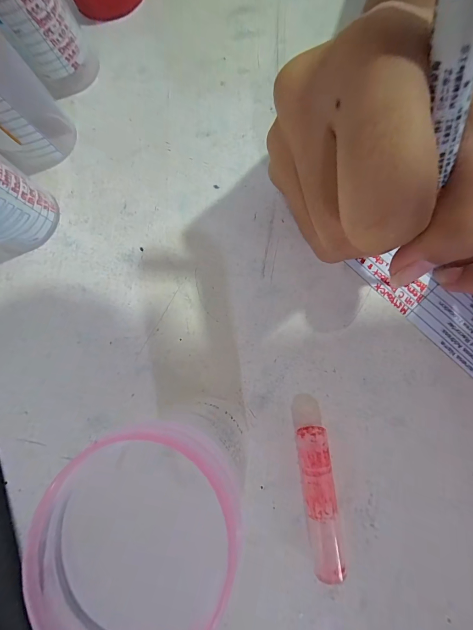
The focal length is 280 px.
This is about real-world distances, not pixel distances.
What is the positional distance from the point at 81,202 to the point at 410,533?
20.3cm

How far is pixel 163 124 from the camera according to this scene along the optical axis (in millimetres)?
145

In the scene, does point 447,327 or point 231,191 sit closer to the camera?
point 447,327

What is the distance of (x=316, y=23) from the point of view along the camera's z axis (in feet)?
0.477

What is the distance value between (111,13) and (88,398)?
0.219 meters

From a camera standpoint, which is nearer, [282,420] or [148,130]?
[282,420]

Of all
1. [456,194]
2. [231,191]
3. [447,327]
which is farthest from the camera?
[231,191]

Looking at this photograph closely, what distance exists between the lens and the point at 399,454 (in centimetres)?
11.1

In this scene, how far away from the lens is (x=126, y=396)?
12.6 centimetres

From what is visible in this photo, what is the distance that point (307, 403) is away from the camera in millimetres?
118

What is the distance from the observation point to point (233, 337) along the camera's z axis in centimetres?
12.5

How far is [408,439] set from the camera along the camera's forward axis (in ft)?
0.366

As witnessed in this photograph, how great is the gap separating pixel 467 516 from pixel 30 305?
0.201 meters

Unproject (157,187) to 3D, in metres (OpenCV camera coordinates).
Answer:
(-0.040, -0.066, 0.140)

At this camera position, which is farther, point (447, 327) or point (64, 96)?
point (64, 96)

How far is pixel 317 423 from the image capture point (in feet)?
0.381

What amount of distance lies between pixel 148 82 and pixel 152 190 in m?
0.069

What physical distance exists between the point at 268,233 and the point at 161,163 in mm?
68

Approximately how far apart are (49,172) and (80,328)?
89mm

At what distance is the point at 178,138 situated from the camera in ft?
0.471

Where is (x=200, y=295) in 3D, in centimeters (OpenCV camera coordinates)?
(-1.6, -1.0, 13.0)

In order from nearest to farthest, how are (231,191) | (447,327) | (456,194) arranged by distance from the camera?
(456,194), (447,327), (231,191)

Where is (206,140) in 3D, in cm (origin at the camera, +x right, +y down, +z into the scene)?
(-1.6, -9.3, 14.1)
